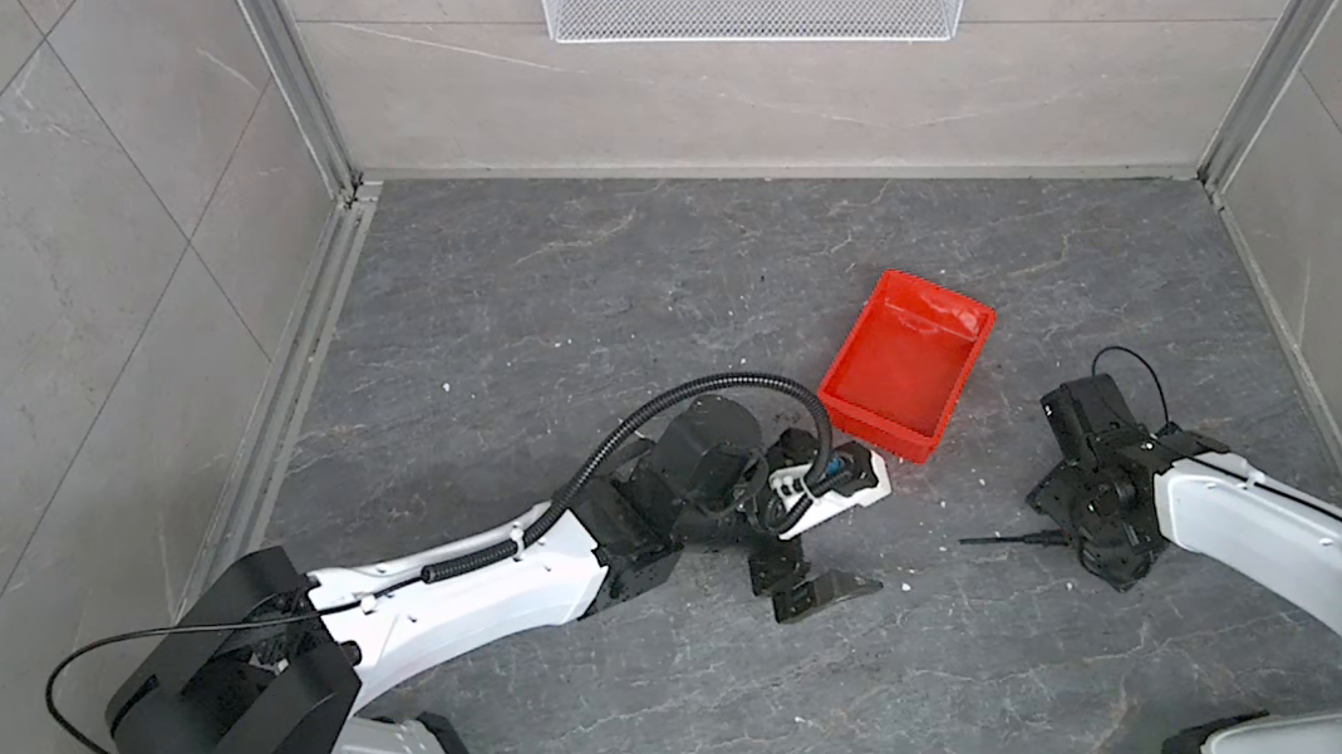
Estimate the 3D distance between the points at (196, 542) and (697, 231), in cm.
64.9
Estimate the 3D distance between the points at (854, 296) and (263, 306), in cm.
70.0
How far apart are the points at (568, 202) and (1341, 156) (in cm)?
92.9
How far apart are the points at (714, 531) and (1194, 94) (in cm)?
88.2
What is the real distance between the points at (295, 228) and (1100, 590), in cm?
102.3
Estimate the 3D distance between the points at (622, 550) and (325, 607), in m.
0.19
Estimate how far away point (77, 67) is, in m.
0.77
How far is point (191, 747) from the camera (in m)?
0.43
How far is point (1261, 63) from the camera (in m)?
1.13
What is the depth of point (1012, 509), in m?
0.94
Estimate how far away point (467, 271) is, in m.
1.13
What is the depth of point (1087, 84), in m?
1.16
